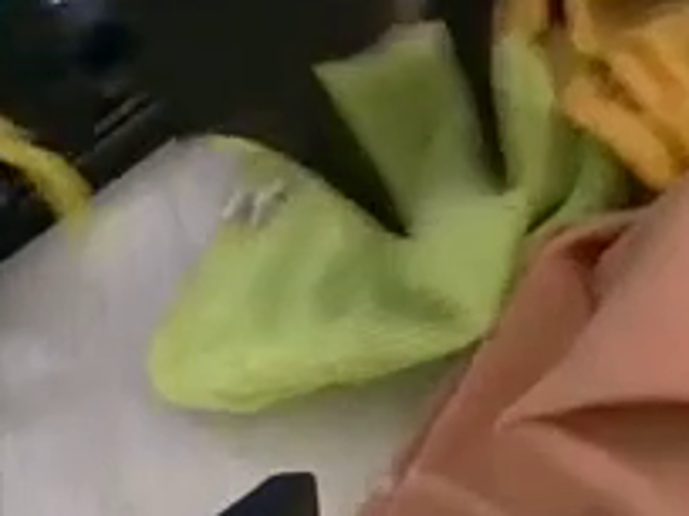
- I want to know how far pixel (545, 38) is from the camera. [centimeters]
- 36.2 centimeters
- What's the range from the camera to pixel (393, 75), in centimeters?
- 32.6 centimeters
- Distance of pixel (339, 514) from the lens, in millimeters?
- 350 millimeters
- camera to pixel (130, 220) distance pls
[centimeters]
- 50.4 centimeters
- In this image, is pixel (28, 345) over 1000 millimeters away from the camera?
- no
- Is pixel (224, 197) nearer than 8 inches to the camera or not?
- no
